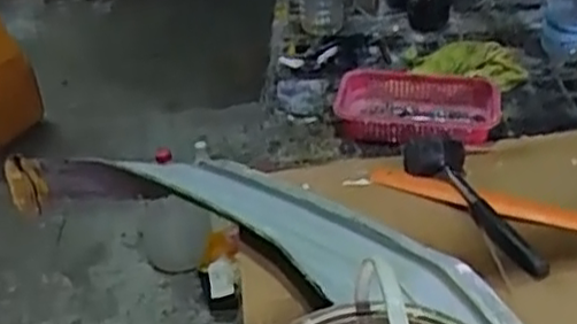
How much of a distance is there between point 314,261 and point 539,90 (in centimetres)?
58.8

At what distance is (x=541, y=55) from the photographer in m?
1.335

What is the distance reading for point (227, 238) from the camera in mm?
1942

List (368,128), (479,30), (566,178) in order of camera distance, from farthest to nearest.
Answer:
(479,30) > (368,128) > (566,178)

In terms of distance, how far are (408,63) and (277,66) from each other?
227 mm

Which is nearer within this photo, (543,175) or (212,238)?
(543,175)

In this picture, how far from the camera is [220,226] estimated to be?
1985mm

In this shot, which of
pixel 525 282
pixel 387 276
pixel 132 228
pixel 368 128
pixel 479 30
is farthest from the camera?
pixel 132 228

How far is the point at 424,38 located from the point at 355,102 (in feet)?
1.021

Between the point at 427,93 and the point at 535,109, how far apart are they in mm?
170

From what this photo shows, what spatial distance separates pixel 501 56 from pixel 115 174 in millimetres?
630

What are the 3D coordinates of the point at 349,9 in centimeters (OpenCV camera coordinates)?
(12.1, -29.8, 153.4)

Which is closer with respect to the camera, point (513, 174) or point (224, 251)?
point (513, 174)

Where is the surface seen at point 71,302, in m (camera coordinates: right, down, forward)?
(-0.518, 0.338, 1.910)

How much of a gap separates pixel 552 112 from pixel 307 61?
41.6 cm

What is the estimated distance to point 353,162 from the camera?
1072mm

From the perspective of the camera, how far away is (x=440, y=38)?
1430mm

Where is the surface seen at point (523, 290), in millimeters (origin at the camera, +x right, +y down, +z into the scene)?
(261, 142, 854)

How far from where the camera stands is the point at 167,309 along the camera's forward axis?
1.914 m

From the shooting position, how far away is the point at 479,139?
1064mm

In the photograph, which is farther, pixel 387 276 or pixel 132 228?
pixel 132 228

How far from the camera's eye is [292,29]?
1503 mm

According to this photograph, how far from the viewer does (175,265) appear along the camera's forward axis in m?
2.060
